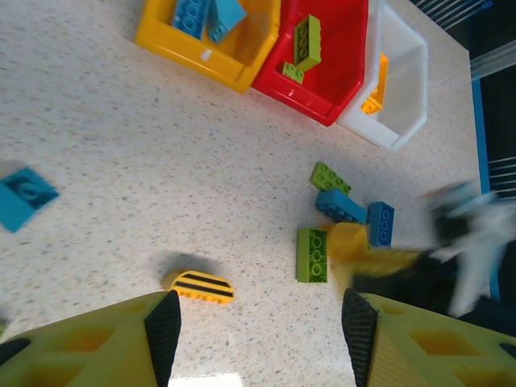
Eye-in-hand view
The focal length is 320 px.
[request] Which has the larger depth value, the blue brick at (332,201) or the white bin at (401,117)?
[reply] the white bin
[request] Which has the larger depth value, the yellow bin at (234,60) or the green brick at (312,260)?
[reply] the green brick
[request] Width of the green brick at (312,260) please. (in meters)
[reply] 0.037 m
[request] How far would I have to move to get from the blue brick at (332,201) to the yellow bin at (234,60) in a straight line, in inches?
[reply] 7.8 in
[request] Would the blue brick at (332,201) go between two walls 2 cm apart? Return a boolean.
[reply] false
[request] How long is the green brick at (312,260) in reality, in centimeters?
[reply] 6.2 cm
